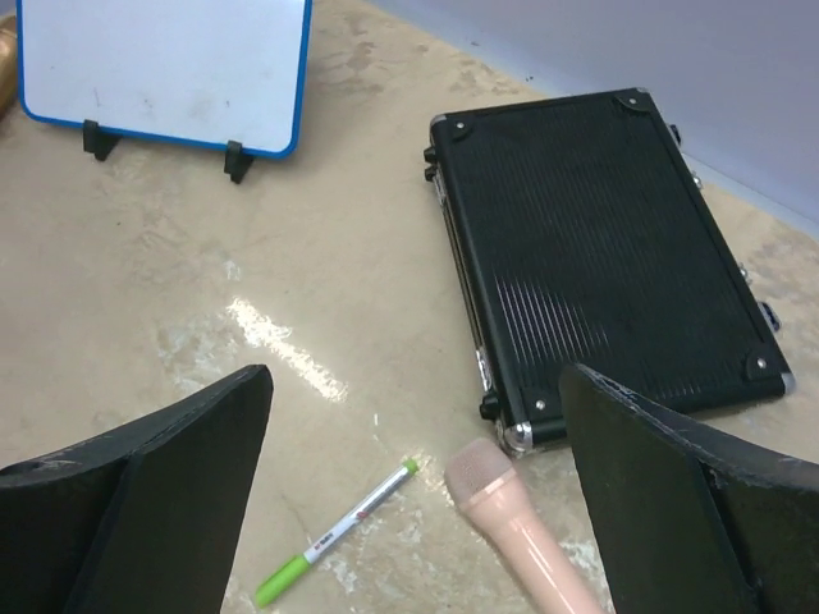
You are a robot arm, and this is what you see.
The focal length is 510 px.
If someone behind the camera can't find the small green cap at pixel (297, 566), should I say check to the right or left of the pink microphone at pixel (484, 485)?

Left.

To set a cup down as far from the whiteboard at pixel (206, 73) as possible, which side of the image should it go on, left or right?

Right.

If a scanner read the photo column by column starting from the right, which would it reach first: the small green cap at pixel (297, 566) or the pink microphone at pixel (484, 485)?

The pink microphone.

